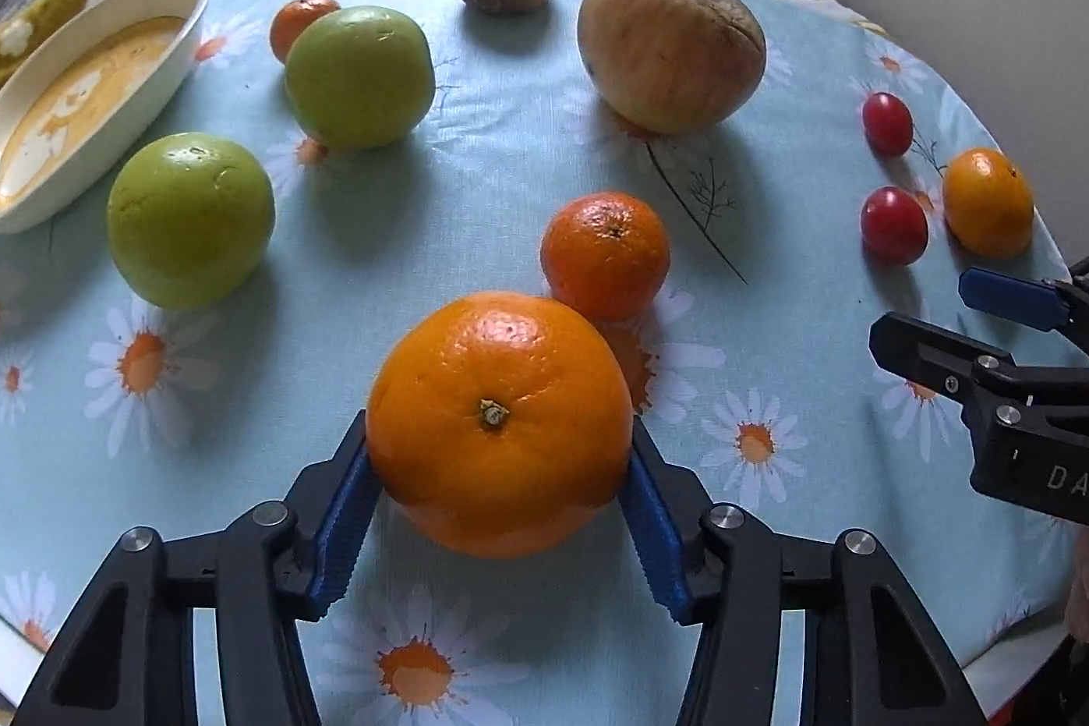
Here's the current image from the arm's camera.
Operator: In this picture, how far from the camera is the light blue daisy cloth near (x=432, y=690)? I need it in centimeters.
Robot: 9.4 centimeters.
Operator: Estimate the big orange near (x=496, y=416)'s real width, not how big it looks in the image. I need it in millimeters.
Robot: 55 millimeters.
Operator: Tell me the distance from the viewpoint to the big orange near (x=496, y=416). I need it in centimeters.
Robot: 8.6 centimeters.
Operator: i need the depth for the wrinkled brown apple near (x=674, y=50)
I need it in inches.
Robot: 5.0 inches.
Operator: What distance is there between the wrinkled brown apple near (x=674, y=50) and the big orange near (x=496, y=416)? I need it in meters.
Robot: 0.120 meters.
